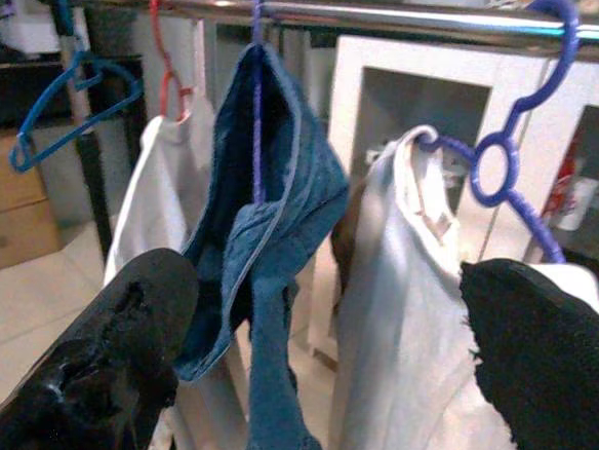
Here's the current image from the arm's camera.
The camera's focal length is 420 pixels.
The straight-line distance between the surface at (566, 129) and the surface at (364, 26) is 50.9 cm.
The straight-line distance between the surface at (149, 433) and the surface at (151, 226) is 30.8 cm.
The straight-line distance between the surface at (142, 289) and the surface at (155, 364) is 1.4 cm.
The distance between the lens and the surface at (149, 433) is 7.4 cm.
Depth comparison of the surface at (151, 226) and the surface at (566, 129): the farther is the surface at (566, 129).
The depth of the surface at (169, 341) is 8.3 cm.
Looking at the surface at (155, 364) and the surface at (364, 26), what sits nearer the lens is the surface at (155, 364).
